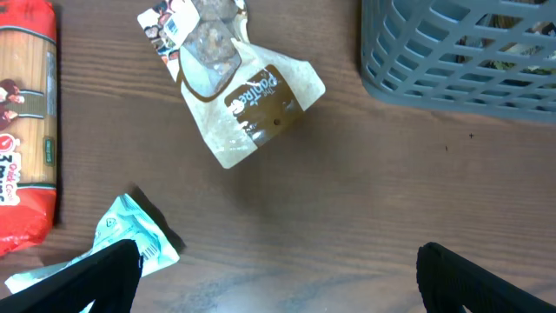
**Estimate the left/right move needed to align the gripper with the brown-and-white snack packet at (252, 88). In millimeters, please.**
Left: 30mm

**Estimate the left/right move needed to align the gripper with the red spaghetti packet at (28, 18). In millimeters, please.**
Left: 289mm

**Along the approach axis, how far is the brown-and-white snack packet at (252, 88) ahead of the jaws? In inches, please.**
9.3in

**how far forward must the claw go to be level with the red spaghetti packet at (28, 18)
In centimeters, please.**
28.6cm

